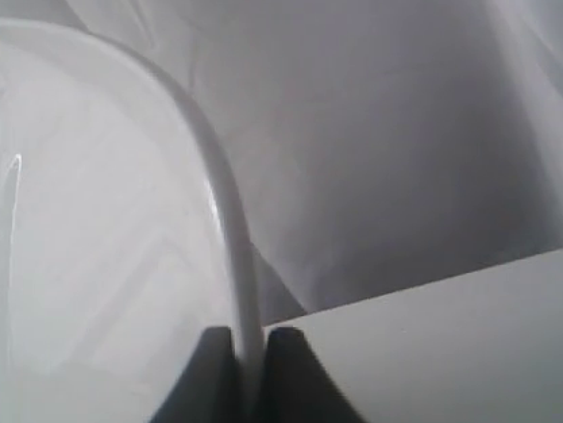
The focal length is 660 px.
Operator: What's the z-distance of the spot at pixel column 216, row 91 from the camera?
Robot: roughly 47.9 cm
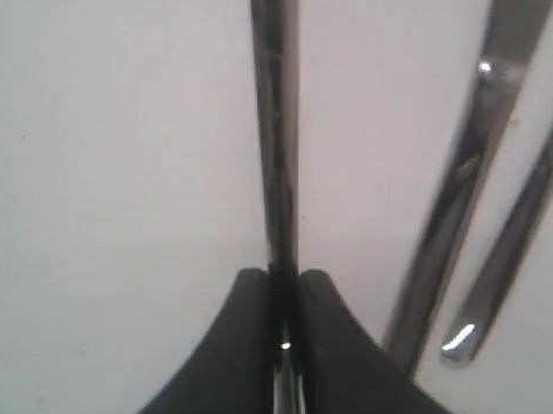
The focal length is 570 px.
Operator: What's the z-distance of the spot at pixel column 516, row 314 from the camera?
Robot: roughly 17.3 cm
